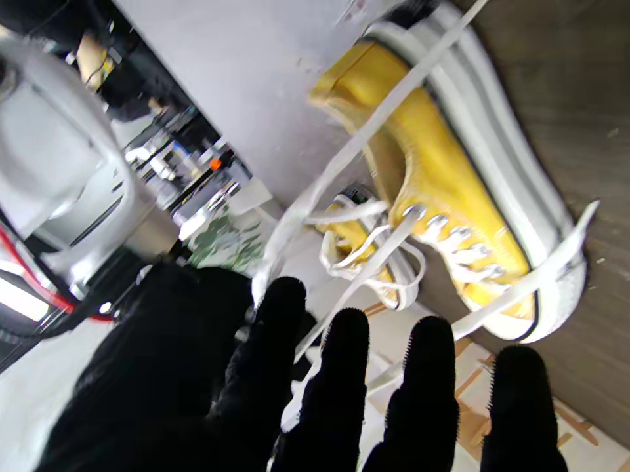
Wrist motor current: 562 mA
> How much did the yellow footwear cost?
Can't tell from the photo.
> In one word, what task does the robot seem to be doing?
Lacing
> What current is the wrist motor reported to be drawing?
562 mA
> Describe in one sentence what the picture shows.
A black robotic hand is in front of yellow high-top sneakers with white soles and long white laces, with a cluttered workspace in the background.
> farther from camera: pixel column 508, row 184 or pixel column 399, row 360?
Pixel column 399, row 360
